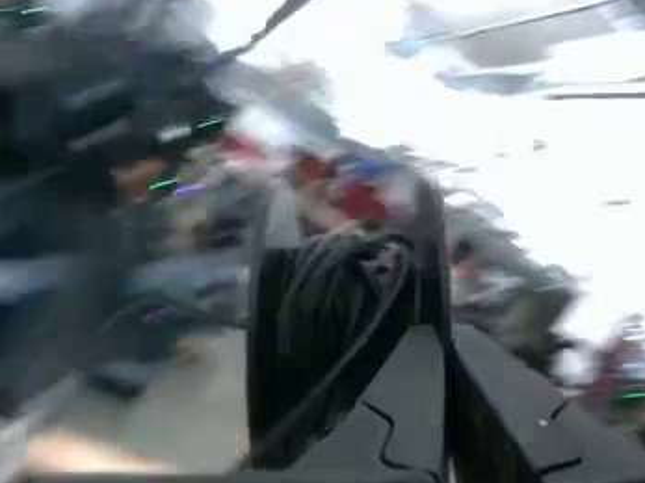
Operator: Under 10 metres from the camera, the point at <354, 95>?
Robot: Yes.
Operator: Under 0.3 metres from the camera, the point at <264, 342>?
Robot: Yes.
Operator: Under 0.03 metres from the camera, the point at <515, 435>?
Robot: No.
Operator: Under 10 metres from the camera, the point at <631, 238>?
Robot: Yes.
